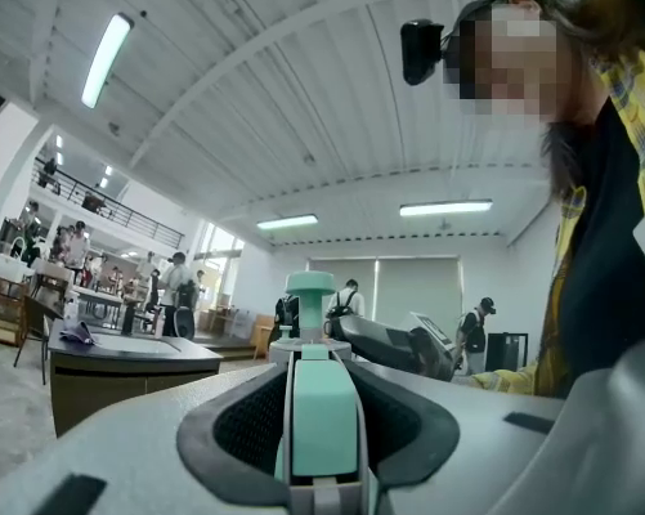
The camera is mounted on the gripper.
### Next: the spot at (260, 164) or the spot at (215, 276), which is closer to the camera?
The spot at (260, 164).

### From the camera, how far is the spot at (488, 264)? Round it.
3.4 m.

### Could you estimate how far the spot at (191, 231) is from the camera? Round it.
8.0 m.

